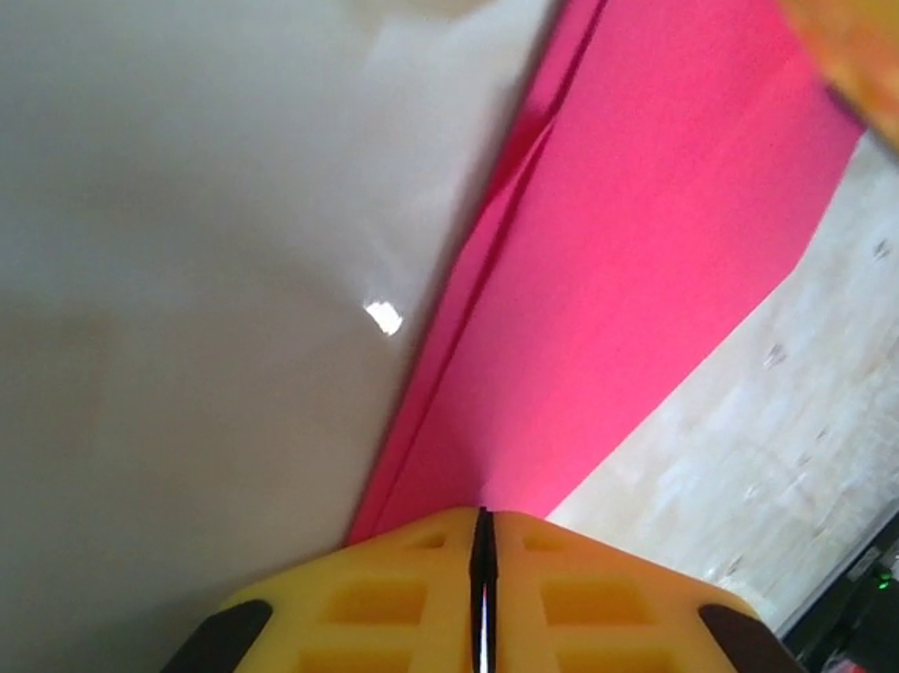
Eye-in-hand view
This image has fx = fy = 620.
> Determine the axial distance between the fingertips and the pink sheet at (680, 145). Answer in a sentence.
Along where the gripper points, the separation between its tips and the pink sheet at (680, 145) is 2.1 centimeters.
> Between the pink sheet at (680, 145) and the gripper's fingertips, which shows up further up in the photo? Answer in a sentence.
The pink sheet at (680, 145) is further up in the photo.
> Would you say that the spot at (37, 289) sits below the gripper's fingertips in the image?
No.
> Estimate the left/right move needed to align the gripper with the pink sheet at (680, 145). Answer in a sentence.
Seen from the wrist camera, the pink sheet at (680, 145) is offset from the fingertips by 2.8 centimeters to the right.
